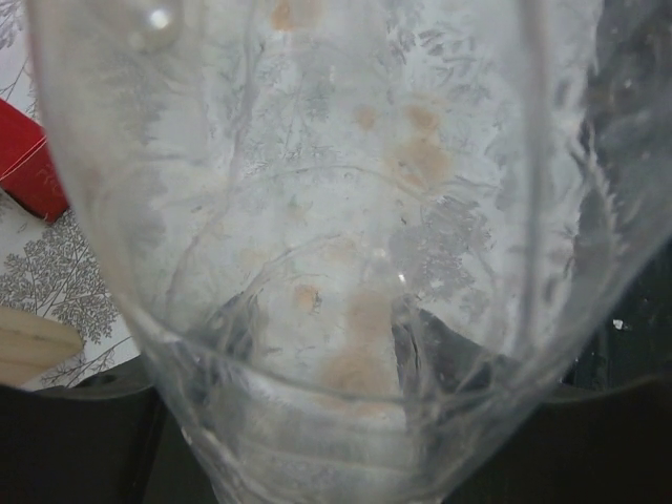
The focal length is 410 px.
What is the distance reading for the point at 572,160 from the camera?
0.277 metres

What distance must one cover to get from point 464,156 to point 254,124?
0.466ft

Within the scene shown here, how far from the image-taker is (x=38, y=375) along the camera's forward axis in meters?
0.232

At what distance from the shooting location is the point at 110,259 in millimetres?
249

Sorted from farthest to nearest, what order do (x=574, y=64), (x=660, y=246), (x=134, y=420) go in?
(x=574, y=64)
(x=660, y=246)
(x=134, y=420)

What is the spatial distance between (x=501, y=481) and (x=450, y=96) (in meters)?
0.276

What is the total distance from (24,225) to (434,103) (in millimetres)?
286

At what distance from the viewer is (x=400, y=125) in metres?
0.281

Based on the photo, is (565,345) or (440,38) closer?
(565,345)

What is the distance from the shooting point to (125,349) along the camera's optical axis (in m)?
0.236

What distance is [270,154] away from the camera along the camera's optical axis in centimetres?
27.0

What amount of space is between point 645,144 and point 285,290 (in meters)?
0.268

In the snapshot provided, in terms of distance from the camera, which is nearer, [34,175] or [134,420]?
[134,420]

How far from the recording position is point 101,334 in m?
0.240

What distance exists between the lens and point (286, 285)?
0.243 m

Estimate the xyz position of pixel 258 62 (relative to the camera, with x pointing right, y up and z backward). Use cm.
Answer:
(-4.9, 13.7, -29.0)

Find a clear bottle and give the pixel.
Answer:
(345,211)

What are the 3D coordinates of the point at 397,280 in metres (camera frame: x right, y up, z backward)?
(0.041, -0.015, -0.244)
